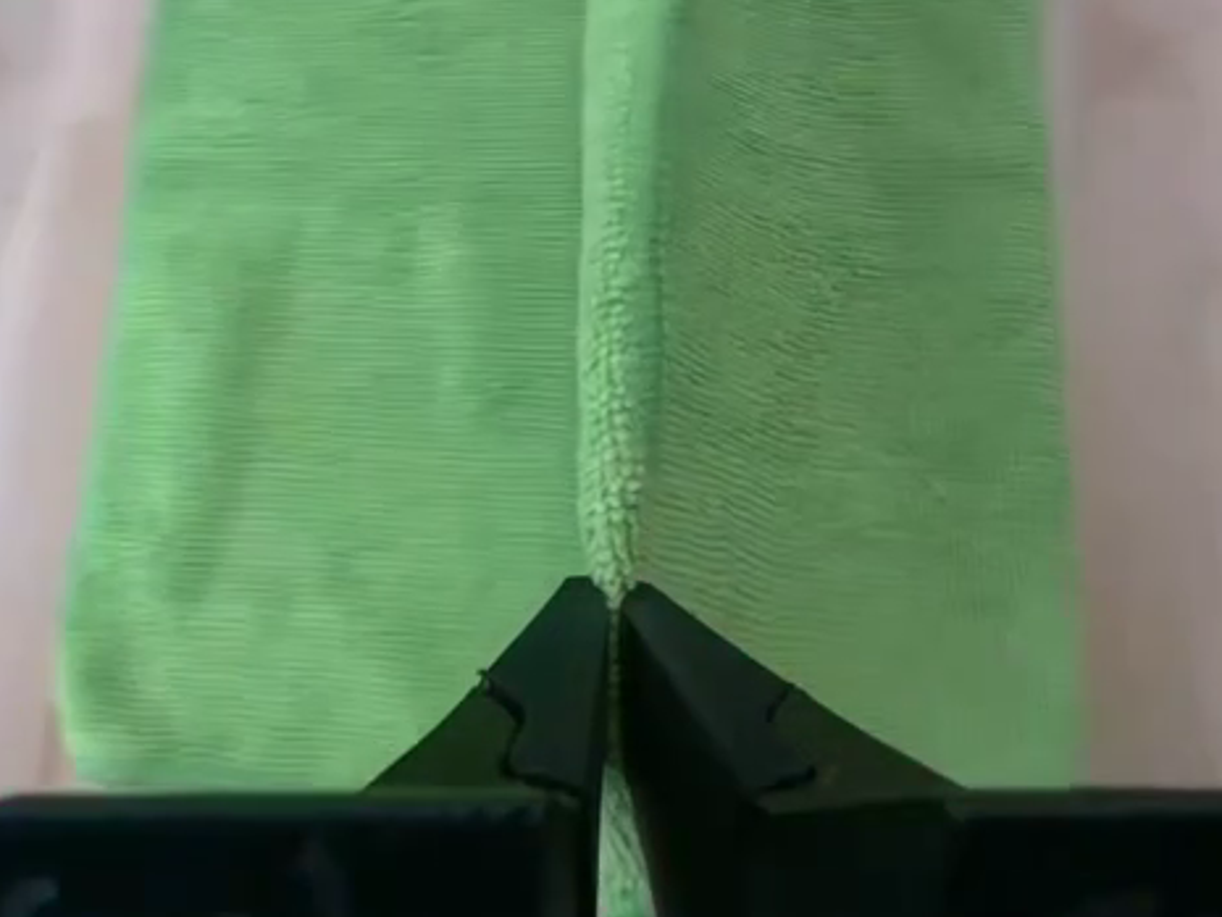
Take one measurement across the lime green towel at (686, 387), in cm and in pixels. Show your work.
Actual span ~ 22.9 cm
Edge pixels: (106, 387), (1057, 387)
Apparent span = 1057 - 106 = 951 px
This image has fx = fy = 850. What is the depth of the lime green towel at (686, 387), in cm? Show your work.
Distance = focal length * actual span / apparent span = 850 * 22.9 / 951 = 20.5 cm
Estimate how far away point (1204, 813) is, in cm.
3.5
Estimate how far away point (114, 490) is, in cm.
21.3
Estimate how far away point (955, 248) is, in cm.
19.7
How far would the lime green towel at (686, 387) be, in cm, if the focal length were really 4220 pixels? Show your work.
Distance = focal length * actual span / apparent span = 4220 * 22.9 / 951 = 101.6 cm
